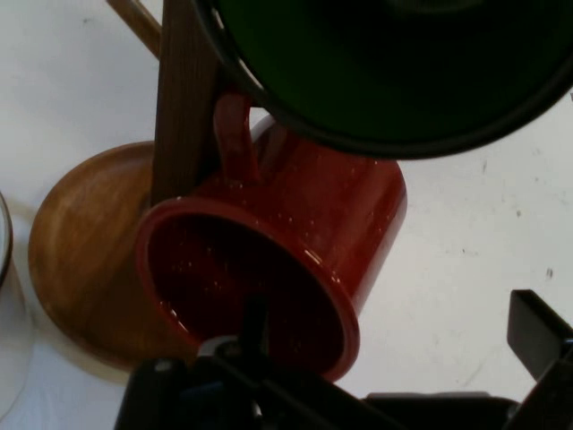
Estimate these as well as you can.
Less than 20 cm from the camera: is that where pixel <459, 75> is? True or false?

true

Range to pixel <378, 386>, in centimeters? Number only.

30.0

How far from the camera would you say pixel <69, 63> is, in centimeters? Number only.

39.3

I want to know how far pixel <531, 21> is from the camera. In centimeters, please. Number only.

12.6

